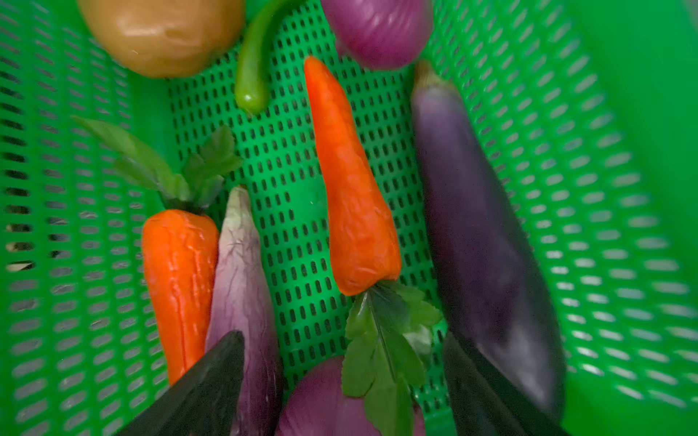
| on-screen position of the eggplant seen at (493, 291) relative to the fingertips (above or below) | above |
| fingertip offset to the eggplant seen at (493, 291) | right 7.2 cm, up 0.3 cm, forward 2.4 cm |
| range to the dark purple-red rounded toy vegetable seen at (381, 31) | 13.1 cm |
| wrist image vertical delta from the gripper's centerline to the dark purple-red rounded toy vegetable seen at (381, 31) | up 10.8 cm |
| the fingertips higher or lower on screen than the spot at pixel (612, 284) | lower |
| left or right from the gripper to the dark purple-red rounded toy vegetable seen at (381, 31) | right |
